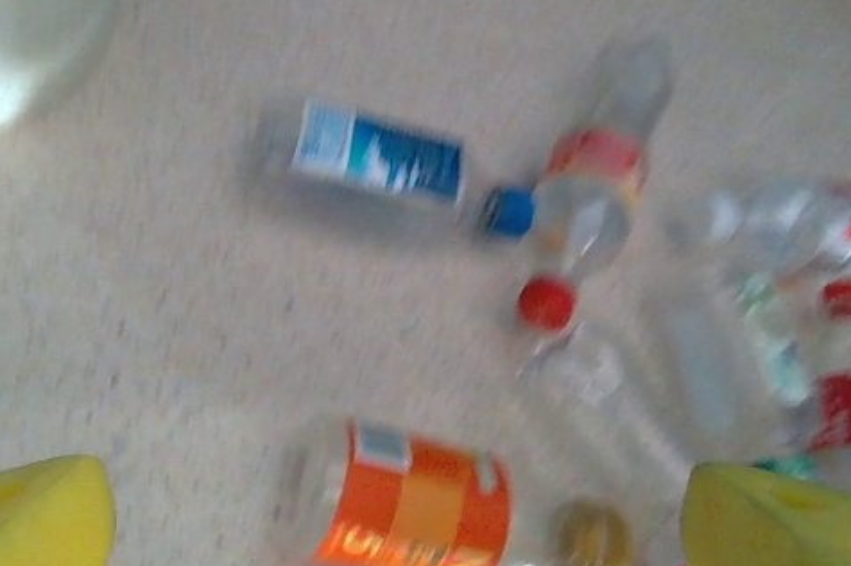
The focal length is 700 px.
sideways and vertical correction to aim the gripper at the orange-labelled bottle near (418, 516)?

right by 1.0 cm, down by 14.9 cm

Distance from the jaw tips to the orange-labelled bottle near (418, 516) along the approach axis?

12.9 cm

